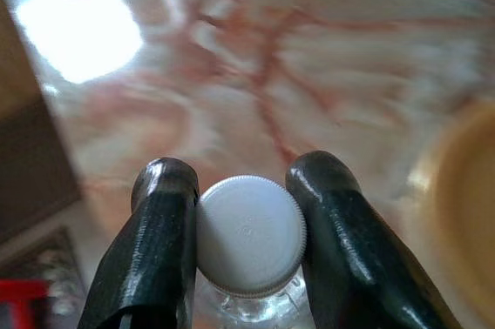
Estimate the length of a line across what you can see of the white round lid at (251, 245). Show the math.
True size ~ 2.8 cm
Edges: (251, 176), (251, 296)
Size in the image = 296 - 176 = 120 px
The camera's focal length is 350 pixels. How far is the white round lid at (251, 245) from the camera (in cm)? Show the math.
Depth = focal length * true size / size in the image = 350 * 2.8 / 120 = 8.2 cm
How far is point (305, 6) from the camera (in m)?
0.29
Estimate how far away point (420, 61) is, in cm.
25.0
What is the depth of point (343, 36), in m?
0.27
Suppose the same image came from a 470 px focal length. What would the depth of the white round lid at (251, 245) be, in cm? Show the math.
Depth = focal length * true size / size in the image = 470 * 2.8 / 120 = 11.0 cm
